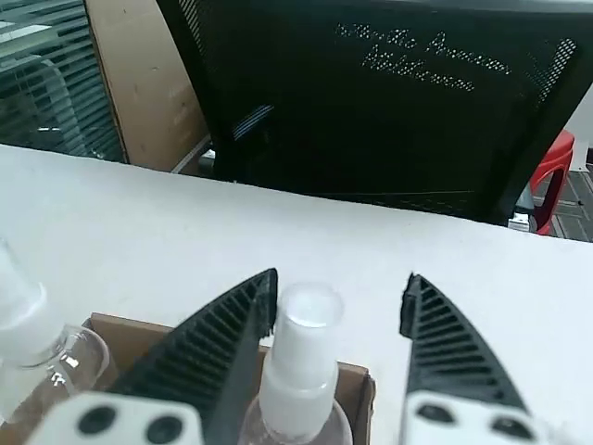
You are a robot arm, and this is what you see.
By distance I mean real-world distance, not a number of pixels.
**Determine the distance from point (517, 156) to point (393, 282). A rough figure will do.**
263 mm

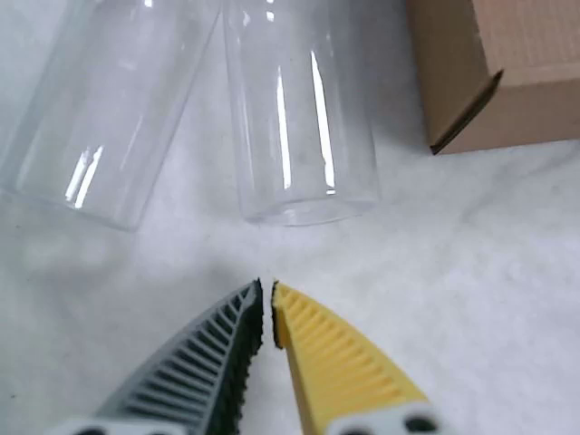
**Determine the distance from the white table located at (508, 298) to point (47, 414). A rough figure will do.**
163 mm

